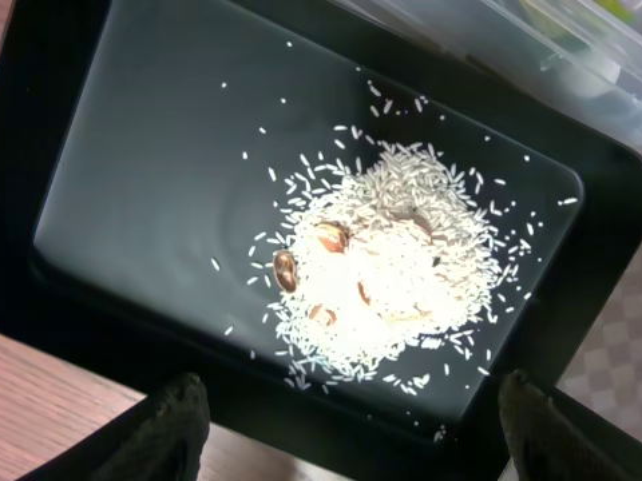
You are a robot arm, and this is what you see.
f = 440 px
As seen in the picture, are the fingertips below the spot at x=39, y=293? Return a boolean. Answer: True.
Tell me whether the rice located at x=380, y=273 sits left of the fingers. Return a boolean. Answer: false
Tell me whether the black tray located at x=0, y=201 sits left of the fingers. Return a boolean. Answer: true
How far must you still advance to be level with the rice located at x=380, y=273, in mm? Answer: The rice located at x=380, y=273 is 114 mm ahead.
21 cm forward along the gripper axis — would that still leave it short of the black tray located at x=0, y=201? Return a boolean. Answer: false
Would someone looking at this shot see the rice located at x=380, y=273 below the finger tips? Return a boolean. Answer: False.
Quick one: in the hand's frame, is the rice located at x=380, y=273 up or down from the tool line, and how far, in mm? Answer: It's 36 mm down.
